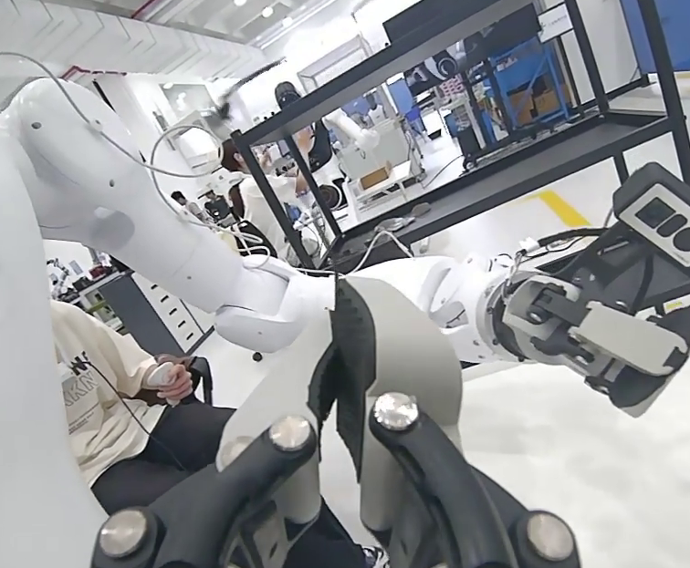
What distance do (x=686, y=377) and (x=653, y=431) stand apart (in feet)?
0.246

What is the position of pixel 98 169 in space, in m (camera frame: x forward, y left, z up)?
(0.389, 0.220, 0.103)

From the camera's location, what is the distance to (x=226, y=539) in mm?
68

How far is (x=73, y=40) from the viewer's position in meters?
3.424

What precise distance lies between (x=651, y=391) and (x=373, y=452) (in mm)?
198

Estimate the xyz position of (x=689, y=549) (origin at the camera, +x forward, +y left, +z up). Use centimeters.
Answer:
(31.2, -25.5, -19.8)

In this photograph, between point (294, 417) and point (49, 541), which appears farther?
point (49, 541)

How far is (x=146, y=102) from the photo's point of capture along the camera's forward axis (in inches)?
165.74

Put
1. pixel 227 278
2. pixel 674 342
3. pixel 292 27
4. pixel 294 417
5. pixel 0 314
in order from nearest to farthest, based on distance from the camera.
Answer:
pixel 294 417 < pixel 674 342 < pixel 0 314 < pixel 227 278 < pixel 292 27

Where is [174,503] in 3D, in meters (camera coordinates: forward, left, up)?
(0.073, 0.028, -0.036)

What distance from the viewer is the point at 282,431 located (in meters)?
0.081

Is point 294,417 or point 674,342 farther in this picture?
point 674,342

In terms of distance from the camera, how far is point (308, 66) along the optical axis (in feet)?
15.213

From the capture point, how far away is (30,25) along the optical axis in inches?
119.37

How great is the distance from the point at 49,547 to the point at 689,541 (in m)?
0.473

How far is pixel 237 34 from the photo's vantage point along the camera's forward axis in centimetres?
478.5

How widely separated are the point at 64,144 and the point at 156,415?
832mm

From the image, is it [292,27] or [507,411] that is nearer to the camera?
[507,411]

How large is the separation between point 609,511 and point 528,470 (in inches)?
3.17

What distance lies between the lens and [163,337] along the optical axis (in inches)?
104.06

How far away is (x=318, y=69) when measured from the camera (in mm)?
4696

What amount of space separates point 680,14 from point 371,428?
266.4 cm

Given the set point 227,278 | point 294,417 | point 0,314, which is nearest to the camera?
point 294,417
